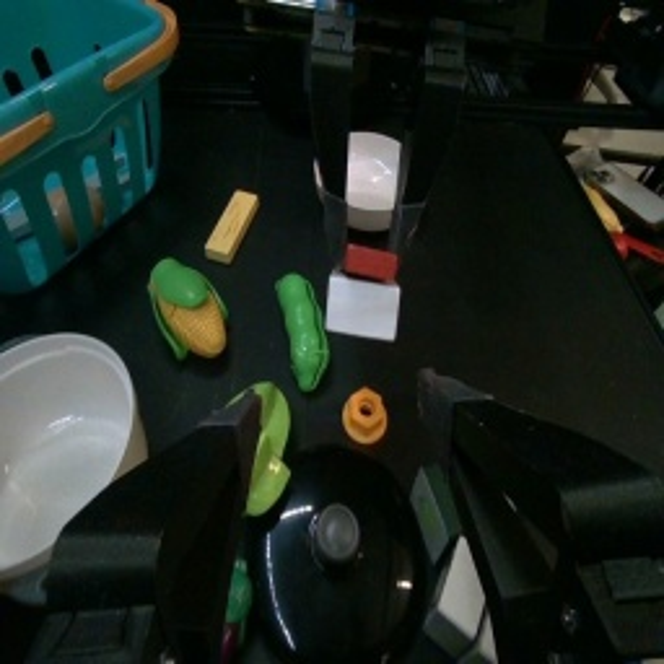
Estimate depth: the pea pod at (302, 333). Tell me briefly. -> 319 millimetres from the camera.
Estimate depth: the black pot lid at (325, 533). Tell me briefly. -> 238 millimetres from the camera.
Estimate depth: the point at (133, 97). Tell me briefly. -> 352 millimetres from the camera.
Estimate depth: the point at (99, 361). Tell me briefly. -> 268 millimetres from the camera.
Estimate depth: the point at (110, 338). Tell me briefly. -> 339 millimetres from the camera.
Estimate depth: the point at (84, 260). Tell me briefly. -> 383 millimetres from the camera.
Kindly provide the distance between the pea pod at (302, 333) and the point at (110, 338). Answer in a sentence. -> The distance is about 164 millimetres.
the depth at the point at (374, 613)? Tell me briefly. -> Roughly 232 millimetres.
